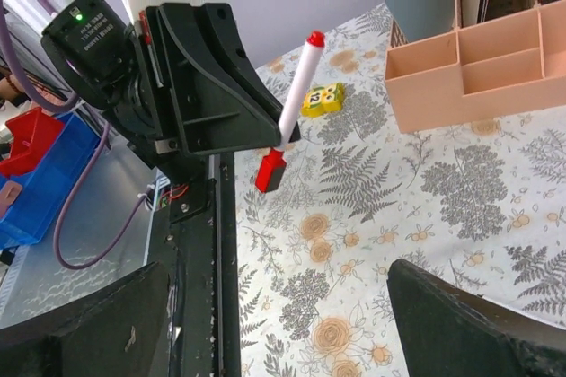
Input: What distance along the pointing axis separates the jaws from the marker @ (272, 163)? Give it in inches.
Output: The forward offset of the marker @ (272, 163) from the gripper's fingertips along the gripper's pointing direction is 4.0 in.
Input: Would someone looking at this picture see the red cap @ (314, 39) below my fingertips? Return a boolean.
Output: False.
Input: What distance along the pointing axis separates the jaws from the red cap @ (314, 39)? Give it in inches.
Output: The forward offset of the red cap @ (314, 39) from the gripper's fingertips along the gripper's pointing direction is 4.3 in.
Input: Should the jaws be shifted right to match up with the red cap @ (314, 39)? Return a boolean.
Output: True
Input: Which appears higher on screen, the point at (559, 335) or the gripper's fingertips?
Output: In the camera image, the gripper's fingertips appear higher than the point at (559, 335).
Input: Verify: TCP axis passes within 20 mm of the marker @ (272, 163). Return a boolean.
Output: False
